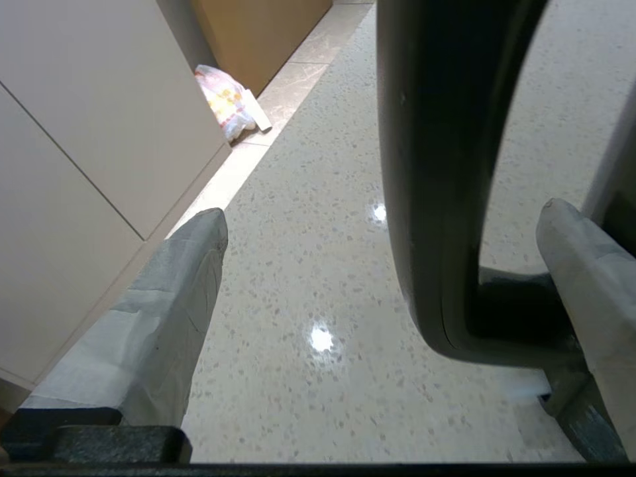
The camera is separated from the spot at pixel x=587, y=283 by 0.098 m.
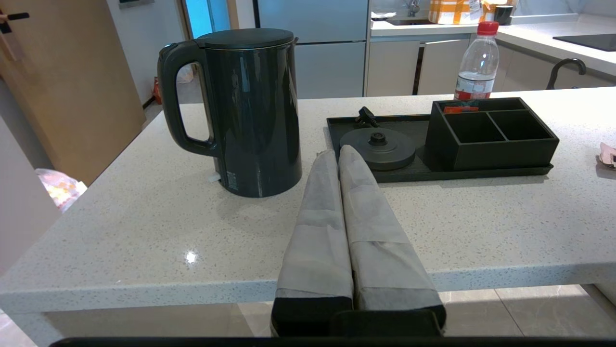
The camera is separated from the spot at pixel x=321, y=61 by 1.892 m.
